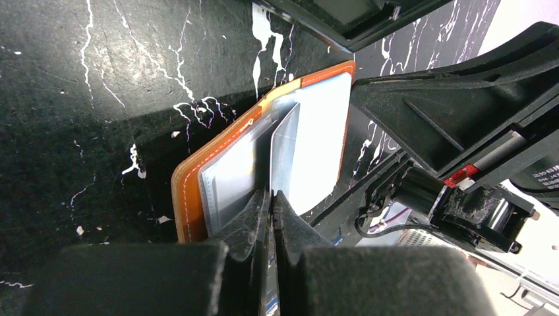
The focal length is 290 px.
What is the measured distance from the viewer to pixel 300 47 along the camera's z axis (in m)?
0.15

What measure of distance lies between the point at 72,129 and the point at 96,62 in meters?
0.02

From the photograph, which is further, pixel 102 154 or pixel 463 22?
pixel 463 22

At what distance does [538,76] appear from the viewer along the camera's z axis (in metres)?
0.15

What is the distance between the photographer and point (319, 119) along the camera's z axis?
18.2 cm

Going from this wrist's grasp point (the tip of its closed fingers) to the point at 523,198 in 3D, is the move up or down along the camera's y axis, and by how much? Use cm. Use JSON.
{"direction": "down", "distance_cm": 2.6}

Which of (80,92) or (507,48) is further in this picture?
(507,48)

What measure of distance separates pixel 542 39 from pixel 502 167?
0.254 ft

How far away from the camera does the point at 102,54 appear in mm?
87

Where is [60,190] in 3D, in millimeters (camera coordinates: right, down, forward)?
(-72, 10, 95)

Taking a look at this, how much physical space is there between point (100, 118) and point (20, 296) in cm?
7.0

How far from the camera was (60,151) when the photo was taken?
90 mm

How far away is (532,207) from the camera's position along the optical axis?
32.0 cm

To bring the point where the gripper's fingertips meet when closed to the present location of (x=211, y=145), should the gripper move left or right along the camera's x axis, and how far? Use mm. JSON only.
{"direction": "left", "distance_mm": 24}

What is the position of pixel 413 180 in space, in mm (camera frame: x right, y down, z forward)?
(193, 28, 393)

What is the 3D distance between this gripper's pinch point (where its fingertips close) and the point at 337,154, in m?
0.09

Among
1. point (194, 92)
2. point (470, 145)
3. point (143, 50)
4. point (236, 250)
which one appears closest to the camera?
point (236, 250)

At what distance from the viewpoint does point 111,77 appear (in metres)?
0.09

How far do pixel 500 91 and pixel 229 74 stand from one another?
0.15 meters

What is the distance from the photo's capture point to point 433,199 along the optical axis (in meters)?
0.37

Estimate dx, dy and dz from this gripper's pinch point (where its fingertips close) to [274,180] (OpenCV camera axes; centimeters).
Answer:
(0.2, -0.6, 1.2)

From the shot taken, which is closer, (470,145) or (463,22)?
(470,145)

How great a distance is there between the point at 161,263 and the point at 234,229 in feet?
0.19

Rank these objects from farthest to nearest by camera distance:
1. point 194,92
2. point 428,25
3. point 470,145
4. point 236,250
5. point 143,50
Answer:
point 428,25
point 470,145
point 194,92
point 143,50
point 236,250

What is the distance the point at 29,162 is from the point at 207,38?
7.3cm

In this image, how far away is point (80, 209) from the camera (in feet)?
0.34

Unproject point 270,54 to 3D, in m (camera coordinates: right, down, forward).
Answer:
(-0.002, -0.052, 0.139)
